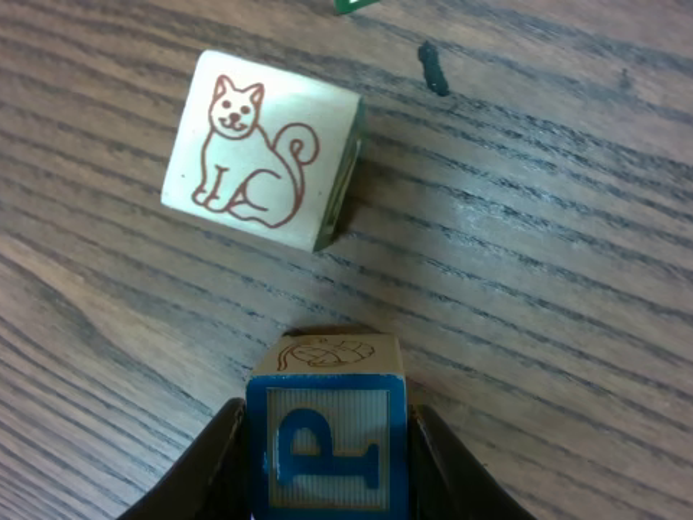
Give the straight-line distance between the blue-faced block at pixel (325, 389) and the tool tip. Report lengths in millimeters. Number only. 15
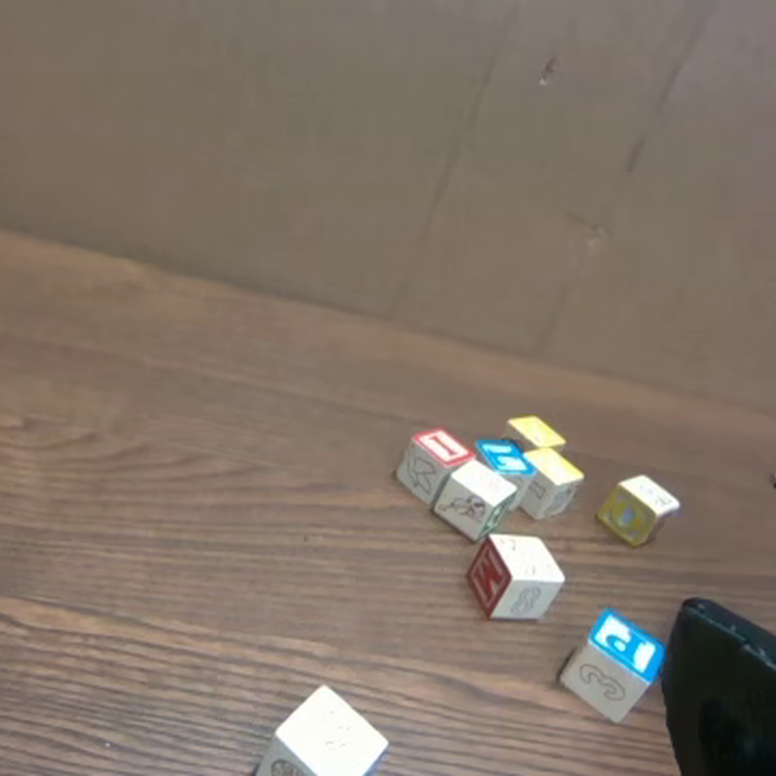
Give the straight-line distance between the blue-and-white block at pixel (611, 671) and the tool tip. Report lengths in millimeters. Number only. 268
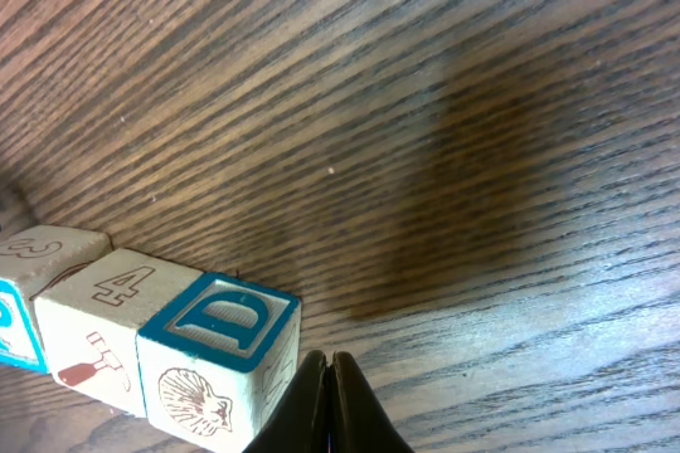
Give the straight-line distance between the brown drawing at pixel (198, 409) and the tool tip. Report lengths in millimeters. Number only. 31
